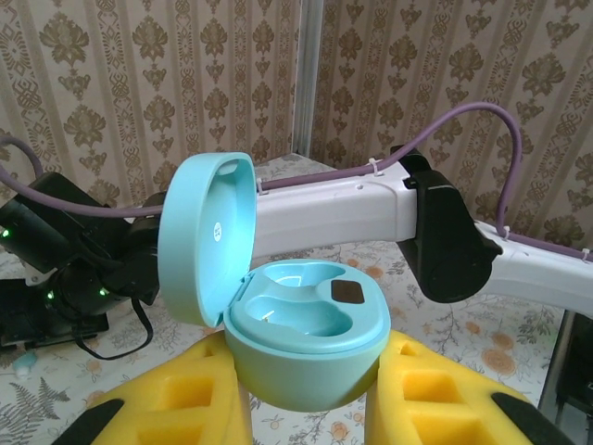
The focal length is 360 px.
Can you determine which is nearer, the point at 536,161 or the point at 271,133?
the point at 536,161

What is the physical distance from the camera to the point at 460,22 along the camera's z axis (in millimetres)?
707

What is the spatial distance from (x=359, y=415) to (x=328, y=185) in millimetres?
252

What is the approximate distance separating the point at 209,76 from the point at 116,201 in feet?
1.073

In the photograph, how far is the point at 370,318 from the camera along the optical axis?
0.081m

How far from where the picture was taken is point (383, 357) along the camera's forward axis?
0.244 feet

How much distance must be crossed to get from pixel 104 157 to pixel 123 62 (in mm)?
173

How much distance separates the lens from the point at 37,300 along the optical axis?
0.333m

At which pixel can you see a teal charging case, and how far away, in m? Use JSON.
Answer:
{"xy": [305, 343], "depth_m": 0.069}

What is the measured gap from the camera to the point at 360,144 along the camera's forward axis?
0.957 meters

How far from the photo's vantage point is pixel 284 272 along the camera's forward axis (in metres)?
0.114

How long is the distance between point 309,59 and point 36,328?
2.792ft

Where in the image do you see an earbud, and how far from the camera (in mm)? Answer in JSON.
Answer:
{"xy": [26, 363], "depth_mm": 400}

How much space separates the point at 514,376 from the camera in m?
0.438

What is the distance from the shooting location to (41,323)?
334 mm

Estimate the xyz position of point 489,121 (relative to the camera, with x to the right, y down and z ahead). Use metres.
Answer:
(0.389, -0.207, 0.733)

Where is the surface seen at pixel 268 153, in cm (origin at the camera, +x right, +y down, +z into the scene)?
(-8.8, -19.4, 100.7)

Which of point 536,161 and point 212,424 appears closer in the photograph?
point 212,424

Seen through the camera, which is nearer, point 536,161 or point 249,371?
point 249,371
